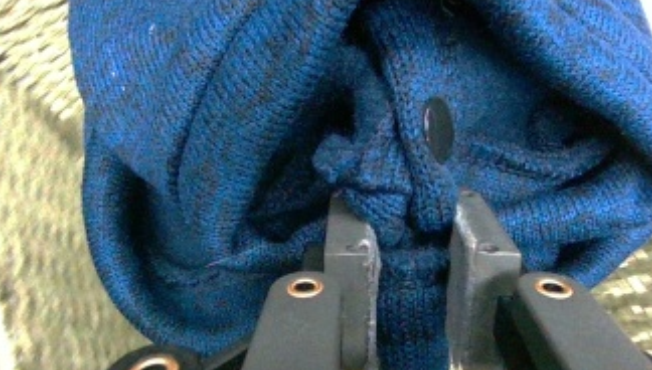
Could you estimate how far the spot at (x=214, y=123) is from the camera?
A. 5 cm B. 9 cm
B.
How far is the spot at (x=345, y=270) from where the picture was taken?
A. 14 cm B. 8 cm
B.
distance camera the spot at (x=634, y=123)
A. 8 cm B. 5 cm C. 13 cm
A.
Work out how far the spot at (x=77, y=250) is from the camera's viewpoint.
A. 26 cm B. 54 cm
A.
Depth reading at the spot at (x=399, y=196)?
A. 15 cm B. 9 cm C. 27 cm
B.
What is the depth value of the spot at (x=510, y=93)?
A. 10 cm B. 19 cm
A.
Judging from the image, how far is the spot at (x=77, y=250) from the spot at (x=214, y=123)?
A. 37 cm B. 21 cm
B.
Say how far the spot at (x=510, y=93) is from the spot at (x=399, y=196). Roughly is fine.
4 cm
